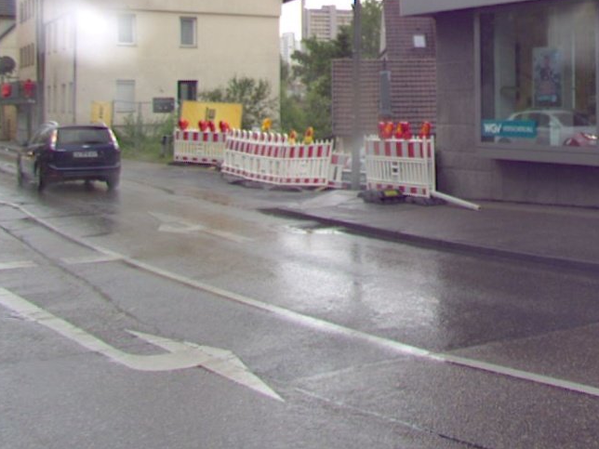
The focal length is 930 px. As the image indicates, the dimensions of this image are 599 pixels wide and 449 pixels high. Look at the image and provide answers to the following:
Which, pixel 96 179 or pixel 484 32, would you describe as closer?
pixel 484 32

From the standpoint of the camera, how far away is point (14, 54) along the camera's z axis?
6707 centimetres

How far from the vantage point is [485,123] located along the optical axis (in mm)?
14382

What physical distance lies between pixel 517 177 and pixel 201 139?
1558 cm

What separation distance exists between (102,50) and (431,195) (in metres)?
30.2

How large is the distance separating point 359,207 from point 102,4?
29.6 metres

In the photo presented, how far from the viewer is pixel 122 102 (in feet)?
142

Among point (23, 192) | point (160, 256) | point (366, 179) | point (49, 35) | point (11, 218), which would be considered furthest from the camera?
point (49, 35)

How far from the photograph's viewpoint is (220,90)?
1760 inches

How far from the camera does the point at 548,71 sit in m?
13.3

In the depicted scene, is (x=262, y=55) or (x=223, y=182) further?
(x=262, y=55)

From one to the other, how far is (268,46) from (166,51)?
4.99 m

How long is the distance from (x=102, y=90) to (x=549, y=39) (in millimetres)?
31872

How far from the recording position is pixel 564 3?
12599mm

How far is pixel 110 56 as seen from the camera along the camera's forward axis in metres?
42.6

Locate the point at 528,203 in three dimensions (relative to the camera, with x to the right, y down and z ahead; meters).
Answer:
(3.54, -0.29, 14.12)

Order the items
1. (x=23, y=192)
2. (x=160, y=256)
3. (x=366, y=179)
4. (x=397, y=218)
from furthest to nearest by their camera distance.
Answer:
(x=160, y=256) → (x=23, y=192) → (x=366, y=179) → (x=397, y=218)

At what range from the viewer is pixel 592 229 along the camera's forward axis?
11549 mm

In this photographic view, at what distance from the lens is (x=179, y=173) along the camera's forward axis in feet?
95.8

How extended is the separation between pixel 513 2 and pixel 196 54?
32.2 metres

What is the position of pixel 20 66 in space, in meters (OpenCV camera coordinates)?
(-16.87, -9.52, 59.65)

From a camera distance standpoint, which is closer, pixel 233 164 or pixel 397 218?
pixel 397 218

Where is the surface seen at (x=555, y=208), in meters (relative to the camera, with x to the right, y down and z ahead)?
(3.81, -0.20, 13.59)
